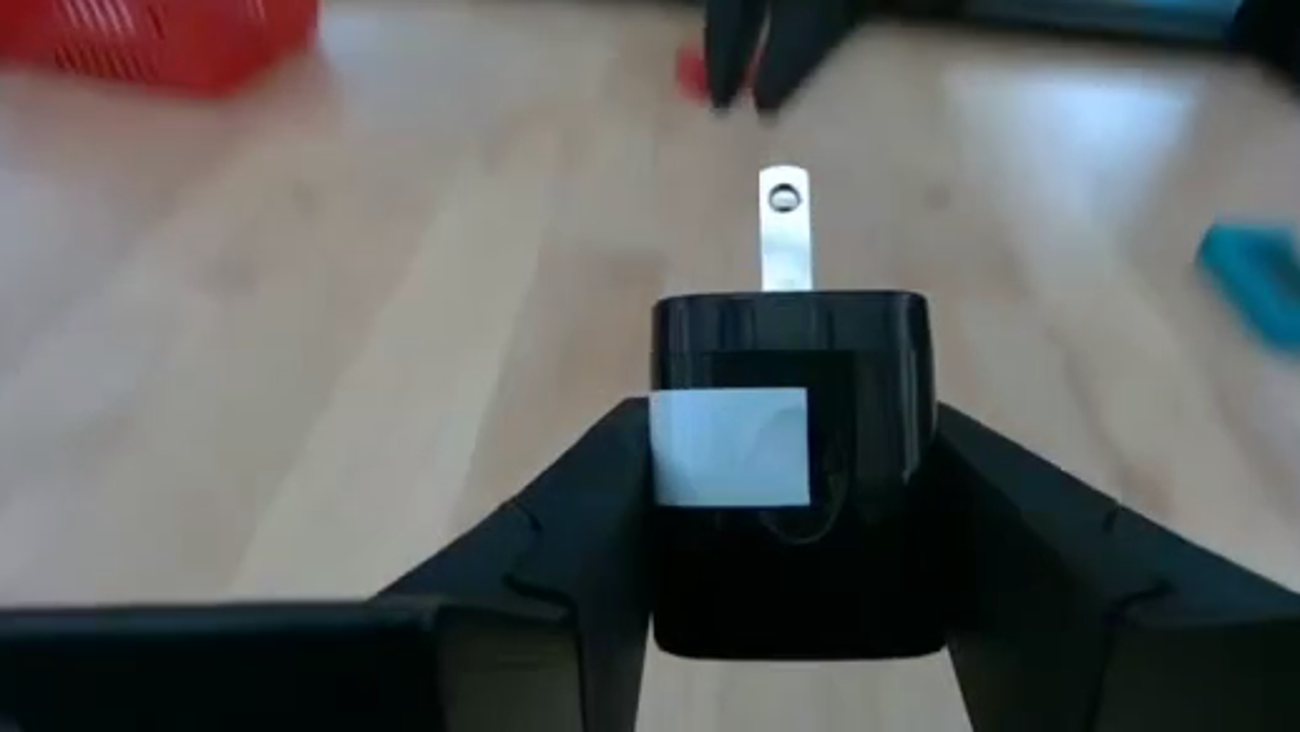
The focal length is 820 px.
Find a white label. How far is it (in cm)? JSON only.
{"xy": [730, 433], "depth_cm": 8.5}
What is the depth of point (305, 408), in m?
0.234
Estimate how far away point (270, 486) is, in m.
0.212
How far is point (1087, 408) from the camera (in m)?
0.263
